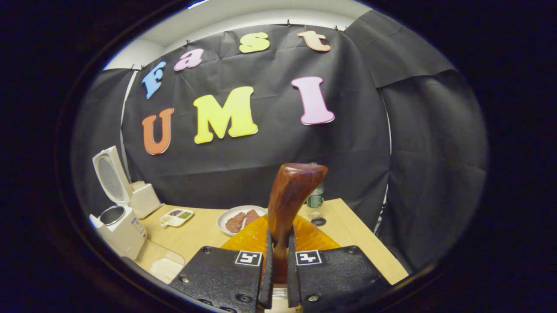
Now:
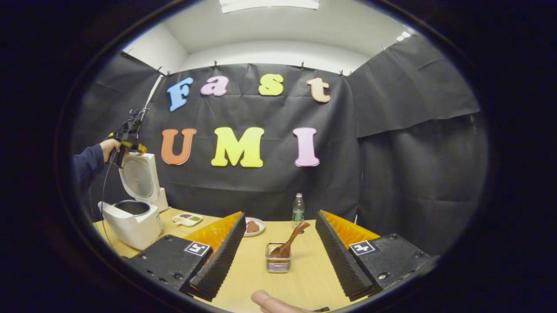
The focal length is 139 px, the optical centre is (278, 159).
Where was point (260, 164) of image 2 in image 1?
[254, 130]
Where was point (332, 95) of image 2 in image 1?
[332, 45]
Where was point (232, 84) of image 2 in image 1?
[207, 52]
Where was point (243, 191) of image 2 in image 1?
[239, 170]
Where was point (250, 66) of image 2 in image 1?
[227, 33]
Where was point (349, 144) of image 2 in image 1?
[367, 94]
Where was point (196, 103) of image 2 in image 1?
[171, 82]
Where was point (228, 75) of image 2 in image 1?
[202, 47]
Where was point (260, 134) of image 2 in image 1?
[248, 94]
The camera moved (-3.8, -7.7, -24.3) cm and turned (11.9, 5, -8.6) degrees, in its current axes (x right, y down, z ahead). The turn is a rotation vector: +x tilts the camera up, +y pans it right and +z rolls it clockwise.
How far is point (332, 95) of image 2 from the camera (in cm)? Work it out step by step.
Same point in image 1: (332, 45)
Lens distortion: too large to triangulate
Depth ≈ 101.1 cm
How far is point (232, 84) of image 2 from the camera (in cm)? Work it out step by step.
Same point in image 1: (207, 52)
Lens distortion: too large to triangulate
Depth ≈ 94.8 cm
